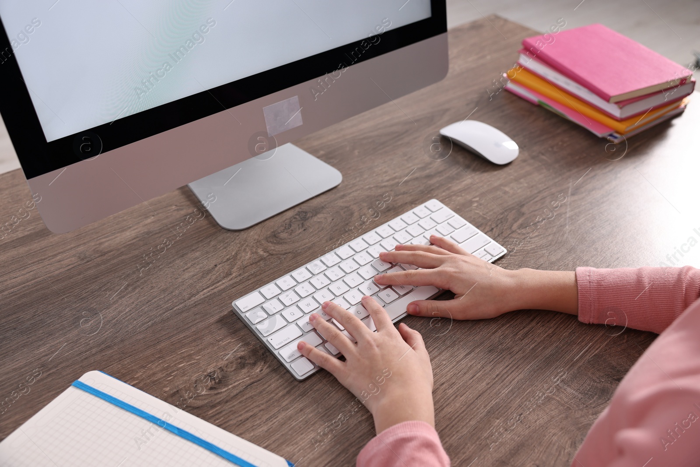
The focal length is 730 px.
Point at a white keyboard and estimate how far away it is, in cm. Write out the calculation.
Position in the image: (351, 283)
Endpoints: (256, 334), (468, 222)
Apparent span = √((468 - 256)² + (334 - 222)²) = 240 px
Real span ≈ 25.1 cm
Depth = focal length × real span / apparent span = 730 × 25.1 / 240 = 76.3 cm
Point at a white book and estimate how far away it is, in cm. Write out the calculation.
Position in the image: (600, 101)
Endpoints: (518, 61), (689, 94)
Apparent span = √((689 - 518)² + (94 - 61)²) = 174 px
Real span ≈ 23.2 cm
Depth = focal length × real span / apparent span = 730 × 23.2 / 174 = 97.3 cm
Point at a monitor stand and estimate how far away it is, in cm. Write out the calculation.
Position in the image: (263, 185)
Endpoints: (201, 202), (336, 169)
Apparent span = √((336 - 201)² + (202 - 169)²) = 139 px
Real span ≈ 17.1 cm
Depth = focal length × real span / apparent span = 730 × 17.1 / 139 = 89.8 cm
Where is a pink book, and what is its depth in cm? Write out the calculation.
Position in the image: (607, 61)
Endpoints: (523, 40), (685, 81)
Apparent span = √((685 - 523)² + (81 - 40)²) = 167 px
Real span ≈ 22.8 cm
Depth = focal length × real span / apparent span = 730 × 22.8 / 167 = 99.7 cm
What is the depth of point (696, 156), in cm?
92.5
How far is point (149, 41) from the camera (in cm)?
72.6
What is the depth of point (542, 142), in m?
0.974
